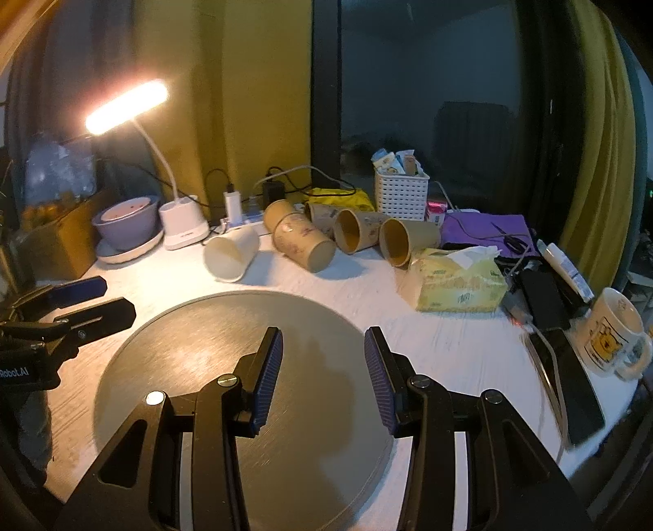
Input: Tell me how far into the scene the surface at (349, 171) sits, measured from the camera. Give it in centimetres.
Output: Approximately 57.7 cm.
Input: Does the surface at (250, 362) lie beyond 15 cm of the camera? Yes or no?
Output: No.
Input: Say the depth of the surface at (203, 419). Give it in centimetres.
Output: Approximately 5.7 cm.
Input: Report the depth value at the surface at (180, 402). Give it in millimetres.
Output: Approximately 67 mm.
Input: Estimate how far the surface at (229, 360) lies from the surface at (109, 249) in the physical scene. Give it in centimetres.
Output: Approximately 42.0 cm.
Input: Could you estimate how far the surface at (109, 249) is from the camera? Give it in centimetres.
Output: Approximately 39.8 cm.
